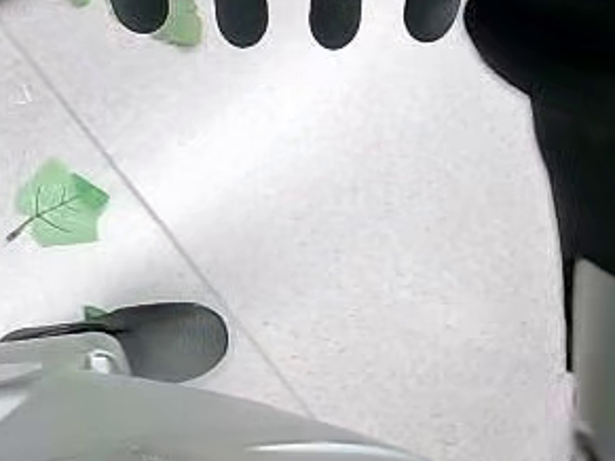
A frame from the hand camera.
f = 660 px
closest to lens, pixel (440,443) or pixel (379,447): Pixel (379,447)
camera-to-pixel (106,396) distance: 18.3 cm
pixel (554,409) depth (from camera): 66.3 cm
